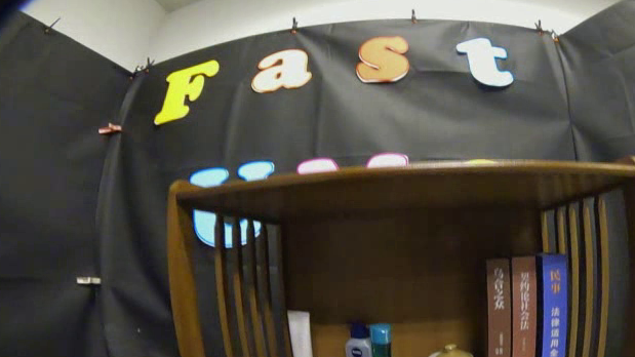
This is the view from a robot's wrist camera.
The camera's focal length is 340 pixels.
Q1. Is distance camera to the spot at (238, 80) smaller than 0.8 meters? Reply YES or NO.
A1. NO

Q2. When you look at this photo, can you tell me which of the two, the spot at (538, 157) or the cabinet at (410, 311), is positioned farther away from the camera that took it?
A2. the spot at (538, 157)

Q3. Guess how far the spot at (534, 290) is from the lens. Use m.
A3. 0.392 meters

